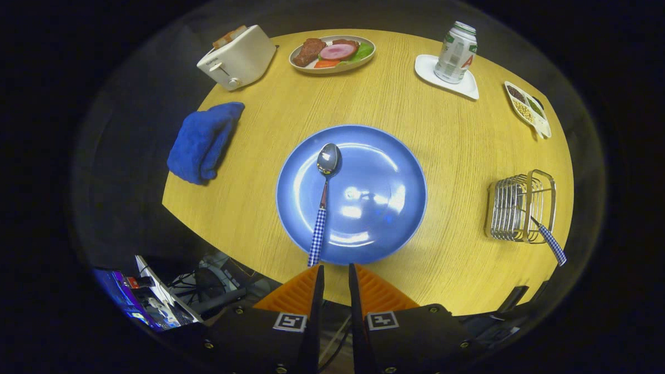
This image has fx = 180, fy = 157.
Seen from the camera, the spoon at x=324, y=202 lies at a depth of 24 cm.
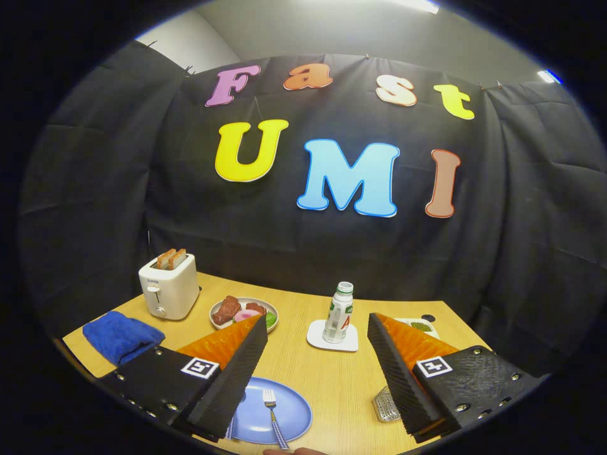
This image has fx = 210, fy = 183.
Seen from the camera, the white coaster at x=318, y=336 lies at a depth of 49 cm.
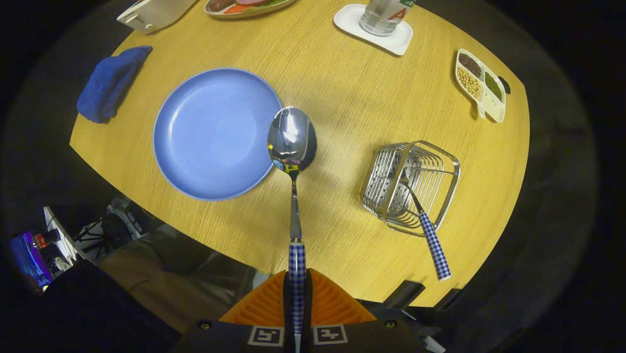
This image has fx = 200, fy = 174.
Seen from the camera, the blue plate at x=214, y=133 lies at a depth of 27 cm.
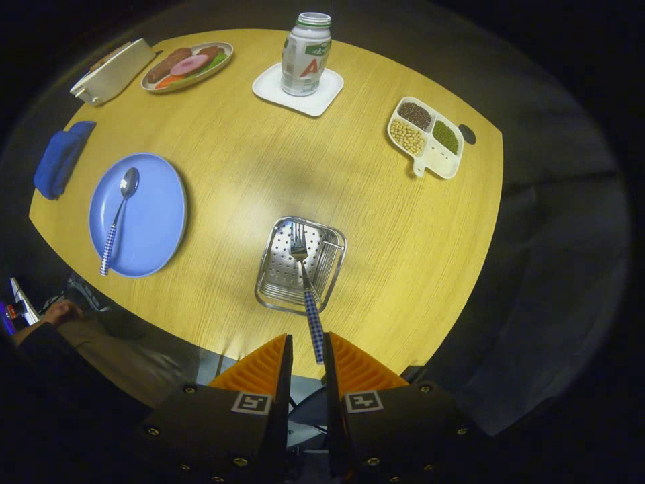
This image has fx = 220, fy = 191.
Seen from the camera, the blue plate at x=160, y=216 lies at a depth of 26 cm.
